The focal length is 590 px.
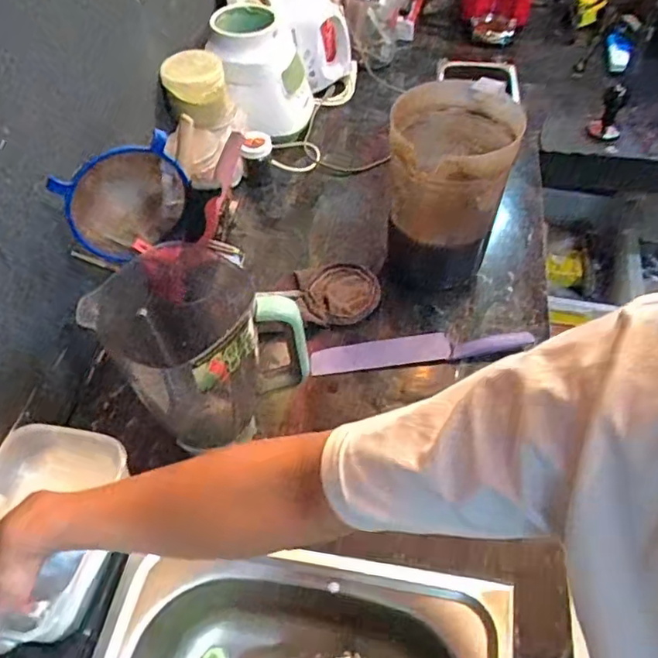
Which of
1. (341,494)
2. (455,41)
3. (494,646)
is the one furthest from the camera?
(455,41)

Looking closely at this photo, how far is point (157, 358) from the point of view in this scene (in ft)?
2.057

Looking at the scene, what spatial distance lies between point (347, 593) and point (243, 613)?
0.148 metres

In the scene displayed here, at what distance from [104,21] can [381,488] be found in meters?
0.694

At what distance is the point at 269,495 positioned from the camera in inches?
15.89

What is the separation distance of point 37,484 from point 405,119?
62.5 cm

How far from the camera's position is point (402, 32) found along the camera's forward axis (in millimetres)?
1309

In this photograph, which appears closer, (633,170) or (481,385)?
(481,385)

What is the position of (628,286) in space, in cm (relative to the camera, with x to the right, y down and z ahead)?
(81.7, -11.7, 159.9)

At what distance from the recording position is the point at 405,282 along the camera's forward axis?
85.4 cm

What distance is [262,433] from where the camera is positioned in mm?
726

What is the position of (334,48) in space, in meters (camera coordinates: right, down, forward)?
(0.010, -0.551, 1.149)

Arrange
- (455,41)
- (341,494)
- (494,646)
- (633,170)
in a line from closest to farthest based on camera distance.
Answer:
(341,494), (494,646), (633,170), (455,41)

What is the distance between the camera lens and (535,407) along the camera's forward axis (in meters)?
0.292

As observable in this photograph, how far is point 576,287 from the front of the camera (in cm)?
163.2

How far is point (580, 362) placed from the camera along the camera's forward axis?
28.1 centimetres

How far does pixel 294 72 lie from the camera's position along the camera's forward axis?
1064 mm

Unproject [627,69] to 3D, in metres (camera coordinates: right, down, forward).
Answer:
(0.623, -0.542, 1.222)

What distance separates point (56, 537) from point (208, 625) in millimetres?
302

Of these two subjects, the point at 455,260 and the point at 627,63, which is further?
the point at 627,63

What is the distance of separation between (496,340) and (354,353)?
191 millimetres

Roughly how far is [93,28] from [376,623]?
2.597 ft

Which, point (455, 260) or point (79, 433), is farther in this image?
point (455, 260)
